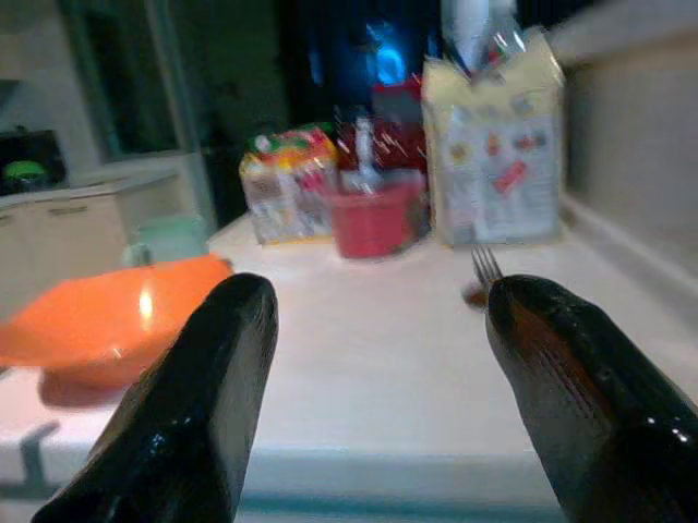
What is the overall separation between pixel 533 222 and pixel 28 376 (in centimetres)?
53.8

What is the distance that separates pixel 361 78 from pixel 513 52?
27.2 cm

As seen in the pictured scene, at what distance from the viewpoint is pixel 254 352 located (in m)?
0.082

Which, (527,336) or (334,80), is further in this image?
(334,80)

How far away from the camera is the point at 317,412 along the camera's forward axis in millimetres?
287

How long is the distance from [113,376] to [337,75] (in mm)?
601

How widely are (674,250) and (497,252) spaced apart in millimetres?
190

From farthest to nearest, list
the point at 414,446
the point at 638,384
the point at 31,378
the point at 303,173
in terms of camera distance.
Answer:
the point at 303,173 > the point at 31,378 > the point at 414,446 > the point at 638,384

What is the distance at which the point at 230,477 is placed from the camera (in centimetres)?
6.7

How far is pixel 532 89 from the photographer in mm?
487

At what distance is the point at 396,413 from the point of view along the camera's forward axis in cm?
27.6

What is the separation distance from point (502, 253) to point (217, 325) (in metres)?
0.485

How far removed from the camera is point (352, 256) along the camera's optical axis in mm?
567

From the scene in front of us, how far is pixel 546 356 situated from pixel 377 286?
398 millimetres

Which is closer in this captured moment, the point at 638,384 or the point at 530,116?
the point at 638,384

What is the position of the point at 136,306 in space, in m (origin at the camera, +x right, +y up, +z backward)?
(-0.205, -0.048, -0.427)

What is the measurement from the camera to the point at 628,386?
60 millimetres

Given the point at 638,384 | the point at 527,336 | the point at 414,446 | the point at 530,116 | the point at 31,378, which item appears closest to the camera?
the point at 638,384

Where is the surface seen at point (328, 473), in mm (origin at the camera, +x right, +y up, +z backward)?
(-12, -125, -255)

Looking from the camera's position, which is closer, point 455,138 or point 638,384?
point 638,384

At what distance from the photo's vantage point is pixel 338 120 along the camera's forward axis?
750mm

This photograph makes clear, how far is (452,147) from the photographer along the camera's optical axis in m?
0.512

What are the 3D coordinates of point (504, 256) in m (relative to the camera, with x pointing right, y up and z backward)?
(0.177, 0.001, -0.503)
